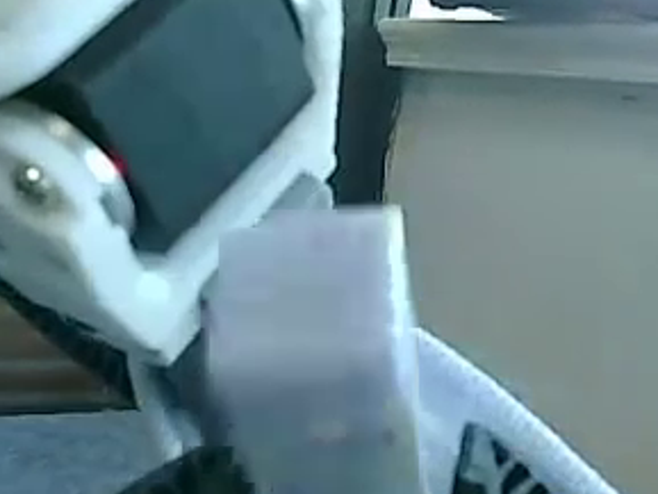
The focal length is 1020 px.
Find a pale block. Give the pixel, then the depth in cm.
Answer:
(315, 376), 10.8 cm

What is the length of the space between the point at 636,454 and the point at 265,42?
509mm

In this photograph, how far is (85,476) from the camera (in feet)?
1.817

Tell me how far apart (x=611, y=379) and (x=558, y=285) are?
6.7 centimetres

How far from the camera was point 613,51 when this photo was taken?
21.96 inches

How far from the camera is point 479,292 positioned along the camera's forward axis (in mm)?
683

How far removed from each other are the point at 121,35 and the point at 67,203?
18mm

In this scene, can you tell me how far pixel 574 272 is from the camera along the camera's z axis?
2.012 feet

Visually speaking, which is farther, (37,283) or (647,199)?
(647,199)

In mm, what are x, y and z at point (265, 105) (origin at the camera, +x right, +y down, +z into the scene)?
(-8, -17, 122)

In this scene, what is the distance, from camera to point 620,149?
23.15 inches

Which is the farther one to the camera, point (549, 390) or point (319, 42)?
point (549, 390)

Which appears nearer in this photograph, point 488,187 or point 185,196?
point 185,196

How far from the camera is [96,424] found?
64.5 cm

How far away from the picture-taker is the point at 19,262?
114mm

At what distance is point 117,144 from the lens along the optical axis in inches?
4.16

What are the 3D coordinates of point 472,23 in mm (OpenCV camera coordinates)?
(91, -141, 649)
